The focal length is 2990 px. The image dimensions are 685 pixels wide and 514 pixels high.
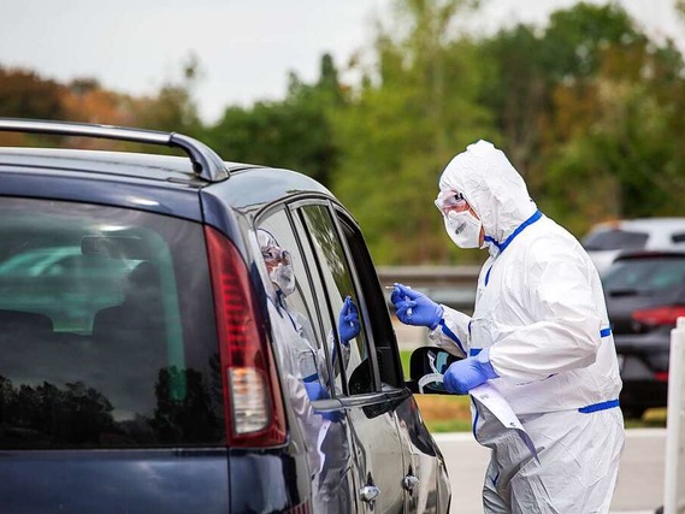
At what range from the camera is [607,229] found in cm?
4878

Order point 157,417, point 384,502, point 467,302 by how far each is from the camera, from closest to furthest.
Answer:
point 157,417 < point 384,502 < point 467,302

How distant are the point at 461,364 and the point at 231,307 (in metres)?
3.55

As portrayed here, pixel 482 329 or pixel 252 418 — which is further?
pixel 482 329

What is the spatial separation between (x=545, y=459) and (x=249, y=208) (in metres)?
3.27

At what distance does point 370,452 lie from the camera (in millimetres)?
7515

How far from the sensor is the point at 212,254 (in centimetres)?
603

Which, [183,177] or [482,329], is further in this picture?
[482,329]

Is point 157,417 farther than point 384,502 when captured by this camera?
No

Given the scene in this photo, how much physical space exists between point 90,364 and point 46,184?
0.39m

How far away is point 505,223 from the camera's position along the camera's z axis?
32.5 feet

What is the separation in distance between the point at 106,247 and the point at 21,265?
0.74ft

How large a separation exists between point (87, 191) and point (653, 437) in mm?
15500

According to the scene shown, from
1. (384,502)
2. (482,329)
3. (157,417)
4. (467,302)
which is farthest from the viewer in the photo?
(467,302)

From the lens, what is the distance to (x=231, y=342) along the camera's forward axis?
5970 millimetres

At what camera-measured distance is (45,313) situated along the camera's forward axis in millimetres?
6119

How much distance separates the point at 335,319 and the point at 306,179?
1.34ft

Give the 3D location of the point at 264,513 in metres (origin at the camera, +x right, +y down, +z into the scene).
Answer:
(-0.15, 0.50, 5.80)

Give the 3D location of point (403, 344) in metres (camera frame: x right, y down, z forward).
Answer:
(0.81, 1.16, 39.41)

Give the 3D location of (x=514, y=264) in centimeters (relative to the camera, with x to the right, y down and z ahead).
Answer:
(56, 2, 972)

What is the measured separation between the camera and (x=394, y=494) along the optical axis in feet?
26.4

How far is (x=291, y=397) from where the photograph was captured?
246 inches

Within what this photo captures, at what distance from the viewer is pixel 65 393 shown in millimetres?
5956
